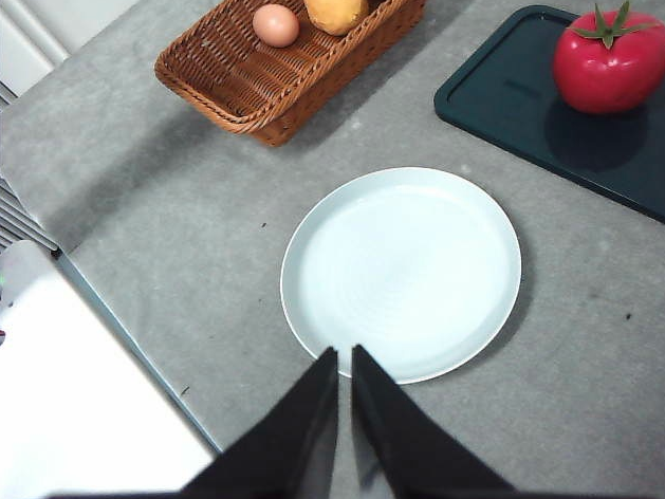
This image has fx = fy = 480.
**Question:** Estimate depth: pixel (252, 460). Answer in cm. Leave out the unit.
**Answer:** 7.4

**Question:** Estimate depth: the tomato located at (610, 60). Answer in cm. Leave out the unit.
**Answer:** 34.5

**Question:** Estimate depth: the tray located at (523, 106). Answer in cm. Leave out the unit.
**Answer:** 42.2

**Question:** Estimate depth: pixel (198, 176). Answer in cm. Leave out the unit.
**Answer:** 50.7

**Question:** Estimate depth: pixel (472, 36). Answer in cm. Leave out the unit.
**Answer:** 49.0

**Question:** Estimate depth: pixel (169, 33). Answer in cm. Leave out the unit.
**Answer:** 66.6

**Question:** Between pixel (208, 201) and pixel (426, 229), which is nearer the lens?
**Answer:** pixel (426, 229)

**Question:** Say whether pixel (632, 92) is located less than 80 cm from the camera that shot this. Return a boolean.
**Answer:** True

